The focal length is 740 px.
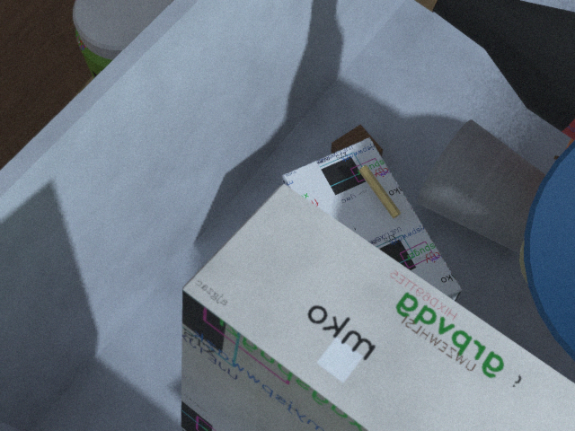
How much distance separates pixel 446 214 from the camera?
518mm

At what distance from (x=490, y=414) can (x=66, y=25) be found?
4.537ft

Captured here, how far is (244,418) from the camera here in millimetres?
299

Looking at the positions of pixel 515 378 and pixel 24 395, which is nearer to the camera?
pixel 515 378

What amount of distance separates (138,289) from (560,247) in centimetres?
27.7

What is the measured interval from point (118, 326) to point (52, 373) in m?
0.060

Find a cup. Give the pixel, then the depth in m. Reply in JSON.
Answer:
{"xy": [482, 186], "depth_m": 0.492}

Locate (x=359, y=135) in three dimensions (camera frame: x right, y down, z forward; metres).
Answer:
(0.054, -0.060, 0.551)

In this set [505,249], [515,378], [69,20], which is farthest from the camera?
[69,20]

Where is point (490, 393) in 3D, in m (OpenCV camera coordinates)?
(0.065, 0.057, 0.239)

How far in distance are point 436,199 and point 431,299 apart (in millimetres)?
264

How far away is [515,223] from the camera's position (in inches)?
19.30

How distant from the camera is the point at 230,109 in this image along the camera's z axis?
0.469 meters

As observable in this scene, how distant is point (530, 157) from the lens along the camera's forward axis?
57.0 centimetres

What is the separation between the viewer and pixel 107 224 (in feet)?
1.375

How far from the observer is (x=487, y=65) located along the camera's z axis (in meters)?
0.606

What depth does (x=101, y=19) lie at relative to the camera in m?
0.488

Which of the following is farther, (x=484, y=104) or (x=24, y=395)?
(x=484, y=104)
